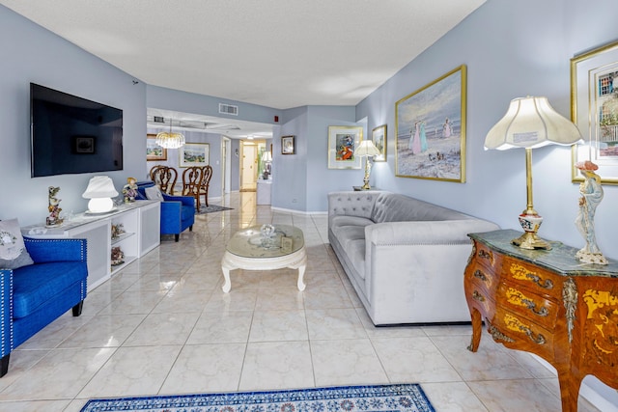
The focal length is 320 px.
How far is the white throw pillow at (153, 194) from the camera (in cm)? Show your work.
Endpoints: (145, 193), (161, 193)
True size ~ 26.2 cm
Apparent size = 161 - 145 = 16 px
Depth = focal length * true size / apparent size = 320 * 26.2 / 16 = 524.0 cm
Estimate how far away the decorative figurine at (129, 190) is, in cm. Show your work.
Endpoints: (130, 177), (129, 202)
True size ~ 36.4 cm
Apparent size = sqrt((130 - 129)**2 + (202 - 177)**2) = 25 px
Depth = focal length * true size / apparent size = 320 * 36.4 / 25 = 465.9 cm
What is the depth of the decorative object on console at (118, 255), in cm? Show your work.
Endpoints: (117, 246), (117, 266)
True size ~ 24.1 cm
Apparent size = 266 - 246 = 20 px
Depth = focal length * true size / apparent size = 320 * 24.1 / 20 = 385.6 cm
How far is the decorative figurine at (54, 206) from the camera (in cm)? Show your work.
Endpoints: (54, 186), (54, 225)
True size ~ 35.8 cm
Apparent size = 225 - 186 = 39 px
Depth = focal length * true size / apparent size = 320 * 35.8 / 39 = 293.7 cm
